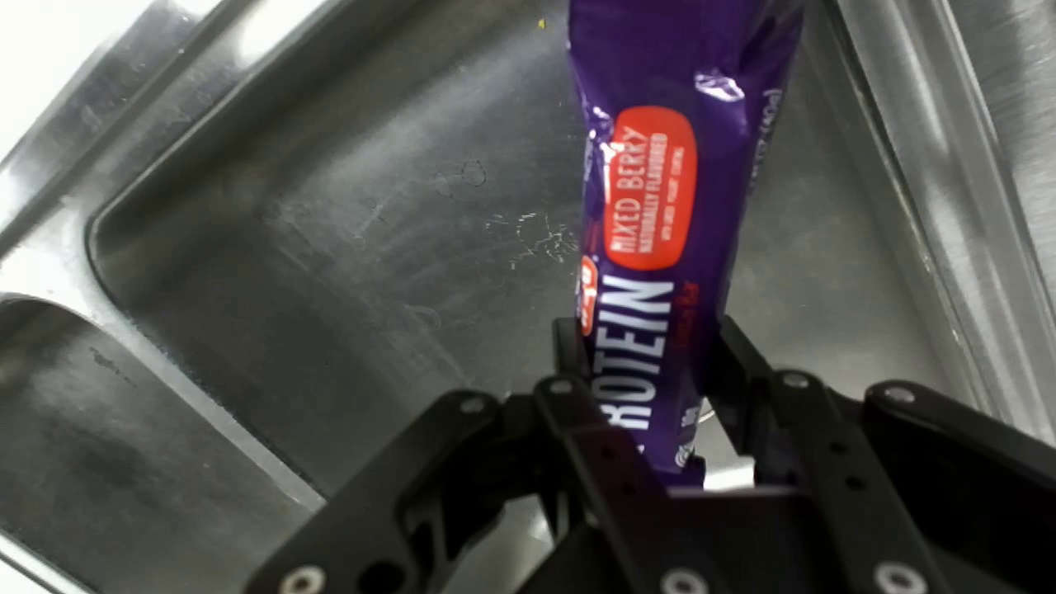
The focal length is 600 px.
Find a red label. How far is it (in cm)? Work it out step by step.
Location: (650, 166)
Edges: (648, 270), (653, 106)
Size in the image = √((653 - 648)² + (270 - 106)²) = 164 px
Real size ≈ 3.5 cm
Distance from the camera = focal length × real size / size in the image = 600 × 3.5 / 164 = 12.8 cm
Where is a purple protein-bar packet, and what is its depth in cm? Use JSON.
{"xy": [680, 60], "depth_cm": 11.3}
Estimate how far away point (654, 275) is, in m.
0.135
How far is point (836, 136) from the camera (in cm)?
30.3
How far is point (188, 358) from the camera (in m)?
0.346
